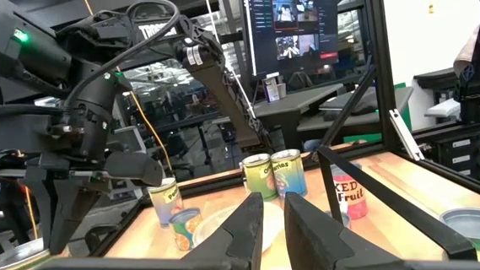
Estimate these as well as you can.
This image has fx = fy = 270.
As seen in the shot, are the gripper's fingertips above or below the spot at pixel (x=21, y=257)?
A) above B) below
A) above
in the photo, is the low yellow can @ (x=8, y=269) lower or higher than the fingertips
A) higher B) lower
B) lower
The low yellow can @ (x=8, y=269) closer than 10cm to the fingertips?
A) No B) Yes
A) No
